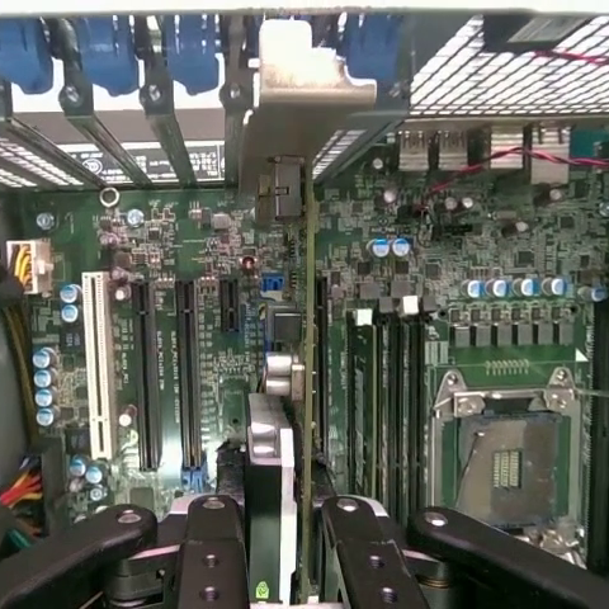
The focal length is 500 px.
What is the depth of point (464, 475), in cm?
24.7
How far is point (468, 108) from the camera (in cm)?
19.1
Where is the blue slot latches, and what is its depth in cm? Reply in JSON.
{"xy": [113, 52], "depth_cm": 11.1}
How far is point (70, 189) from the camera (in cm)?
22.8
